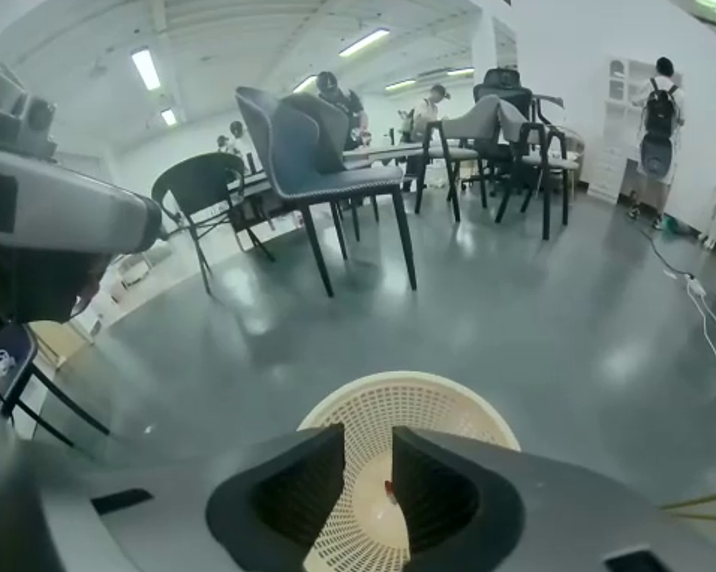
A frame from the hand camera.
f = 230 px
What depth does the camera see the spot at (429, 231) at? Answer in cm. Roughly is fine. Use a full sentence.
The spot at (429, 231) is at a depth of 141 centimeters.
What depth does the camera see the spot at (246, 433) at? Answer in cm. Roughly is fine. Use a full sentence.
The spot at (246, 433) is at a depth of 52 centimeters.
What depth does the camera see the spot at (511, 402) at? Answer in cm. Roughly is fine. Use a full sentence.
The spot at (511, 402) is at a depth of 46 centimeters.
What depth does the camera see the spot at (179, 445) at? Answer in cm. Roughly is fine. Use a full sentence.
The spot at (179, 445) is at a depth of 49 centimeters.
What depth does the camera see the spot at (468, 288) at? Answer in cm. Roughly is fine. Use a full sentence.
The spot at (468, 288) is at a depth of 87 centimeters.
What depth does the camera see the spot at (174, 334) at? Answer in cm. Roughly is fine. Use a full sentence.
The spot at (174, 334) is at a depth of 100 centimeters.
